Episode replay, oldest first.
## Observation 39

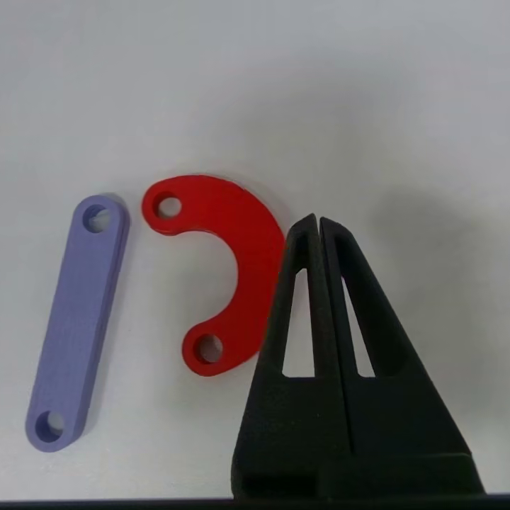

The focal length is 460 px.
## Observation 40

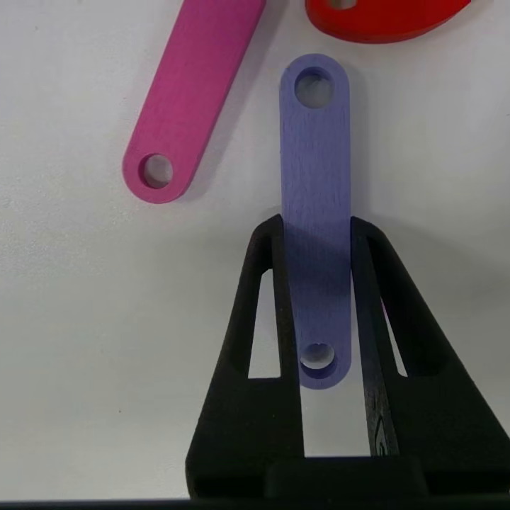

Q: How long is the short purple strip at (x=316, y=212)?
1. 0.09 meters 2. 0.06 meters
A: 1.
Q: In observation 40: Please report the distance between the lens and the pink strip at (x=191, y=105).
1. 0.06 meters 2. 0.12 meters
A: 2.
